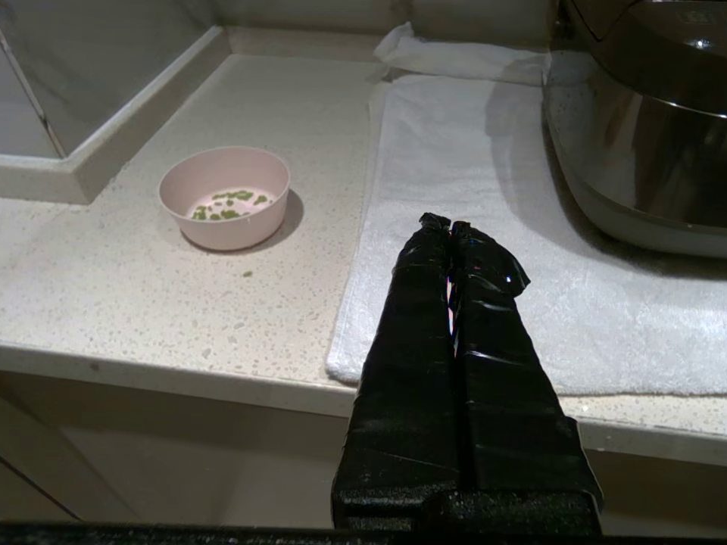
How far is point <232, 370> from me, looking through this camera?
The camera is 37.7 centimeters from point <232, 370>.
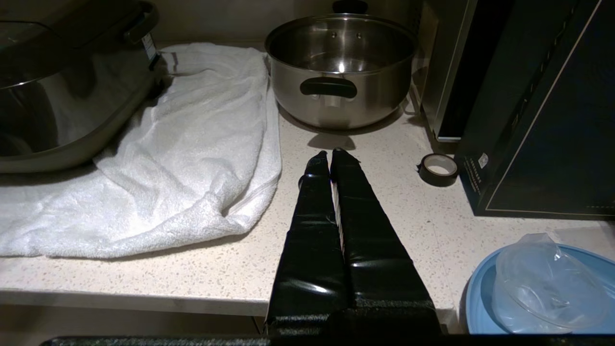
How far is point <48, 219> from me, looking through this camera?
The camera is 39.8 centimeters from point <48, 219>.
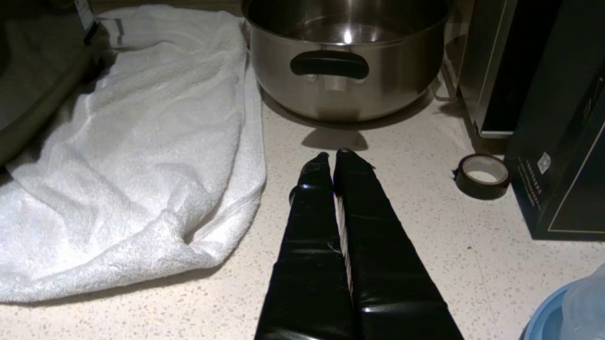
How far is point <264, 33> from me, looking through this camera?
The camera is 47.2 centimeters from point <264, 33>.
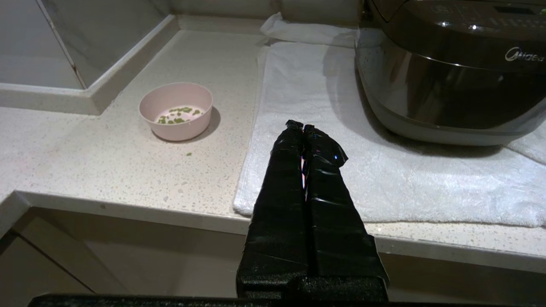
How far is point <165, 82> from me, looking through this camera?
The camera is 59.1 centimeters from point <165, 82>.
